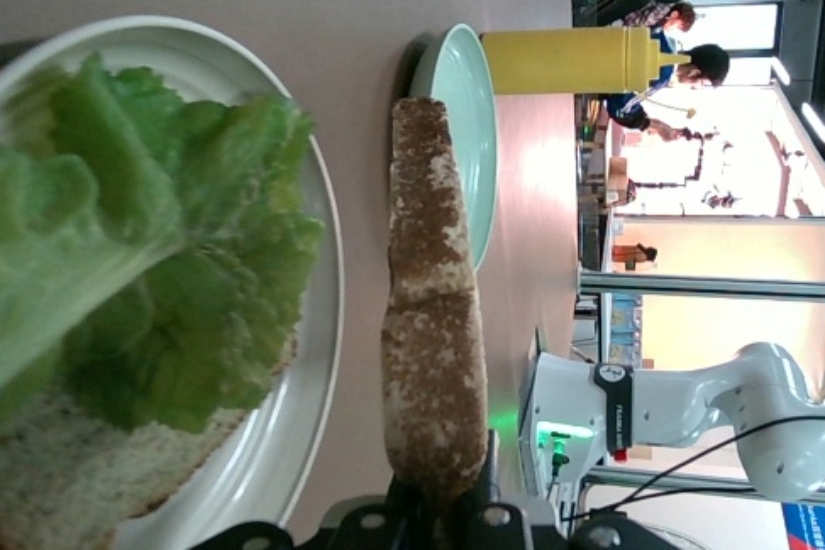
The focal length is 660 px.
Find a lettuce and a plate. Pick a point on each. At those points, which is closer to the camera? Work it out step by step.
Lettuce: pixel (127, 264), depth: about 15.6 cm
Plate: pixel (253, 479), depth: about 26.8 cm
Depths: 15.6 < 26.8
Closer: lettuce
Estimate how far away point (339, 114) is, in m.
0.37
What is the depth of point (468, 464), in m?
0.12
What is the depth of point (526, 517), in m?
0.12
